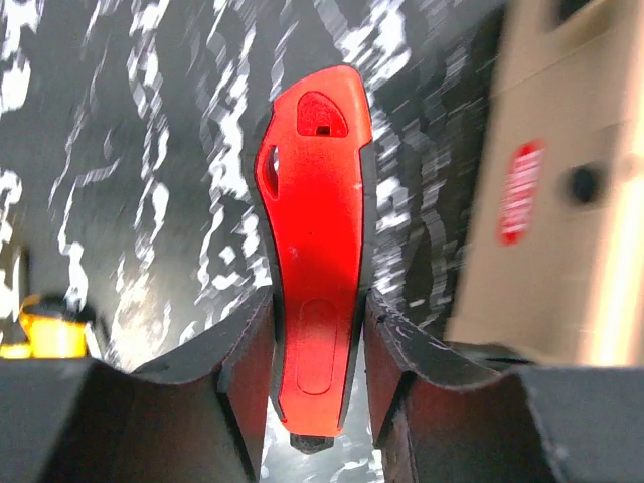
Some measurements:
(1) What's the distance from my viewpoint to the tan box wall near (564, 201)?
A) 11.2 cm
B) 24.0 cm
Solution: B
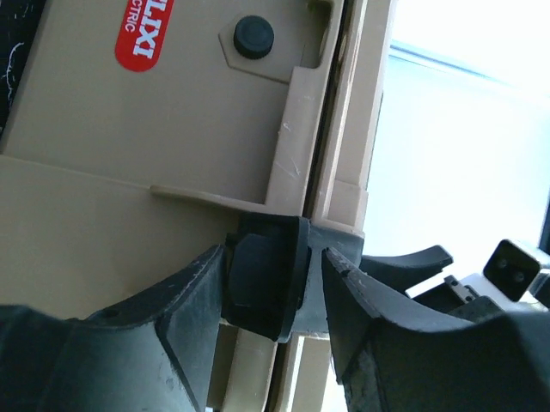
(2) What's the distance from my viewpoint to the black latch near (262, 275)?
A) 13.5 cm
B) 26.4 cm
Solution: A
